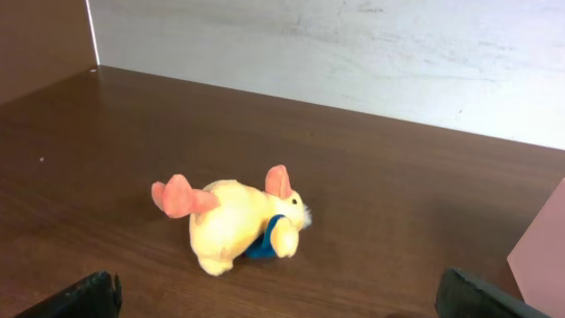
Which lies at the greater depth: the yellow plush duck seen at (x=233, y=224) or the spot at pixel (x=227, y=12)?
the spot at pixel (x=227, y=12)
